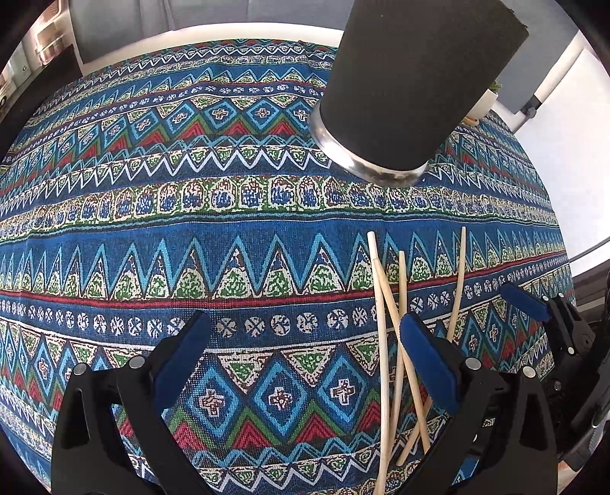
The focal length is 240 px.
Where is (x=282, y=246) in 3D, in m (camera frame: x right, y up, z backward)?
(-0.013, 0.001, -0.137)

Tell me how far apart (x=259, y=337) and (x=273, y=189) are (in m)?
0.090

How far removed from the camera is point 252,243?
13.4 centimetres

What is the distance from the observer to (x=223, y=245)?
130 millimetres

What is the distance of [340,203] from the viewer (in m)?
0.152

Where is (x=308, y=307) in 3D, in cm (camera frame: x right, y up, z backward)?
(0.3, -3.3, -12.7)

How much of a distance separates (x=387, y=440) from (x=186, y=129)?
26.4 cm

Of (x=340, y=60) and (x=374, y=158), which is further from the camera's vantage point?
(x=374, y=158)

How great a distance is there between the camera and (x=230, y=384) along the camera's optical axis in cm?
10.4

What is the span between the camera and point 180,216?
0.130 metres

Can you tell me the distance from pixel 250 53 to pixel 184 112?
0.146 meters

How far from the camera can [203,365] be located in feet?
0.344

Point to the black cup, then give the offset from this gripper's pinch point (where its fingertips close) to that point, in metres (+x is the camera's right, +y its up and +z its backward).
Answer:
(404,88), offset (0.056, 0.124, 0.030)

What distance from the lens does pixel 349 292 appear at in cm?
13.3

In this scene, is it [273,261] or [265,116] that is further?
[265,116]

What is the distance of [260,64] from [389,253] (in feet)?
0.815

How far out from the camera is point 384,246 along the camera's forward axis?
0.150 meters

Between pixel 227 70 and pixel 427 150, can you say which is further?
pixel 227 70
